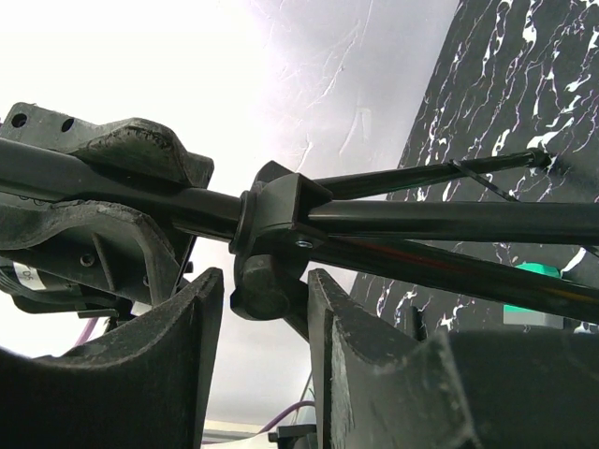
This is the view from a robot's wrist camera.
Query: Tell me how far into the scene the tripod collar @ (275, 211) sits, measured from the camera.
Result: 139 mm
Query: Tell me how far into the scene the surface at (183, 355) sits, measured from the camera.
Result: 89 mm
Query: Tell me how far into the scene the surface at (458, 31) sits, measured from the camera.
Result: 569 mm
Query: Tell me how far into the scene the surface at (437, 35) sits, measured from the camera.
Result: 610 mm
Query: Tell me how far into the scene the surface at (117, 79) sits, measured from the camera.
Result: 553 mm
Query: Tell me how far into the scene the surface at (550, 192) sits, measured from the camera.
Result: 367 mm
